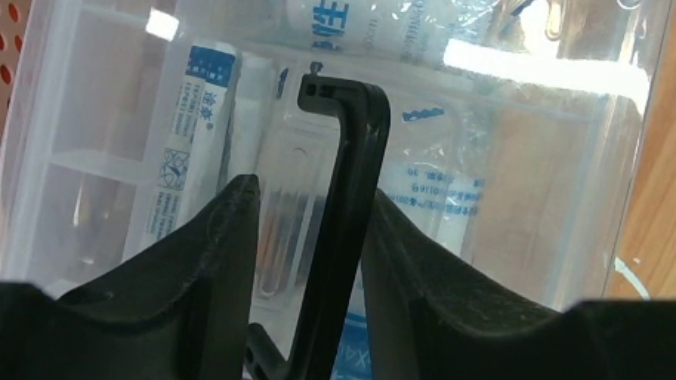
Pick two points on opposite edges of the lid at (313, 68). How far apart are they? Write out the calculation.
Physical size ≈ 16.6 cm
Edge pixels: (33, 5), (639, 142)
Size in pixels = √((639 − 33)² + (142 − 5)²) = 621 px
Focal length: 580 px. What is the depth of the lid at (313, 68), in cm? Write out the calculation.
Distance from the camera = focal length × physical size / size in pixels = 580 × 16.6 / 621 = 15.5 cm
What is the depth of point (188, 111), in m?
0.160
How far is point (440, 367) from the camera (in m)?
0.055
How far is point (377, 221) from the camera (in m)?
0.114
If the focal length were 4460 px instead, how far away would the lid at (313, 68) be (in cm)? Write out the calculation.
Distance from the camera = focal length × physical size / size in pixels = 4460 × 16.6 / 621 = 119.2 cm
